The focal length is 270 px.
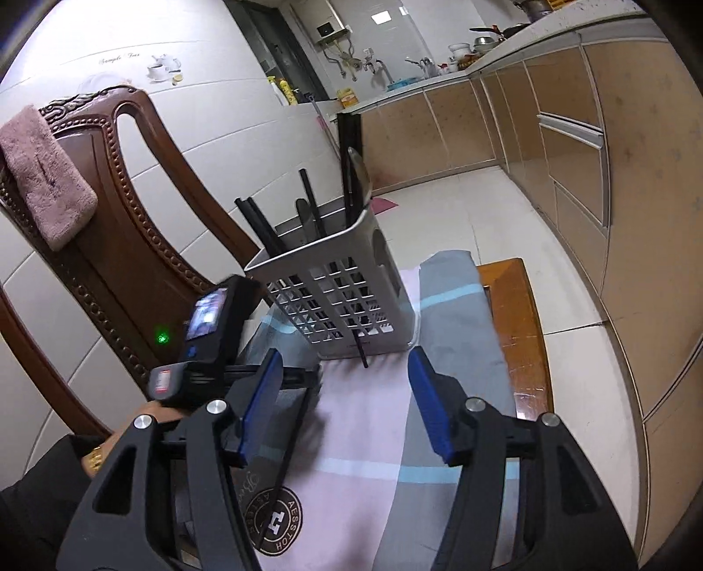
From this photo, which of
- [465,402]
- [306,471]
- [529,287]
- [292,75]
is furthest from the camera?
[292,75]

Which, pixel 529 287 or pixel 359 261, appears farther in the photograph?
pixel 529 287

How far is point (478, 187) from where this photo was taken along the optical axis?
158.9 centimetres

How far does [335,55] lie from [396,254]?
2137 mm

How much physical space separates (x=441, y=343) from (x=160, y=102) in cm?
115.2

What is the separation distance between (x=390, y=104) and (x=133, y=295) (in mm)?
2088

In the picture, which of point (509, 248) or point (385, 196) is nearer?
point (509, 248)

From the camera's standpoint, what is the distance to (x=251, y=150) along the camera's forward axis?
42.80 inches

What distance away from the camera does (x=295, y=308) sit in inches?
11.83

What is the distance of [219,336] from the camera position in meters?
0.187

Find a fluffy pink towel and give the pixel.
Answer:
(44,175)

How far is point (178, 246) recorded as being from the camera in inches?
29.06

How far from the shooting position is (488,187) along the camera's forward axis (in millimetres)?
1527

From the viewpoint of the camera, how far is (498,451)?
0.175 feet

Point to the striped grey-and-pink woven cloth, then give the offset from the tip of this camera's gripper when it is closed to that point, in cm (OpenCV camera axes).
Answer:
(456, 351), offset (11.0, 3.1, 12.6)

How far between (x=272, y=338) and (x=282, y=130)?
132.0cm

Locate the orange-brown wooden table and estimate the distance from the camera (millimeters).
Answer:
(519,333), 239 millimeters

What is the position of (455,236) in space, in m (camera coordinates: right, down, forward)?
(0.534, -0.242, 1.259)

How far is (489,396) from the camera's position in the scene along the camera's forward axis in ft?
0.651

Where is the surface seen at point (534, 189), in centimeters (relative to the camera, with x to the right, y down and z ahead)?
(89.2, -45.8, 101.0)

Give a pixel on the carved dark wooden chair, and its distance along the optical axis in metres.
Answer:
[132, 220], 0.290 metres
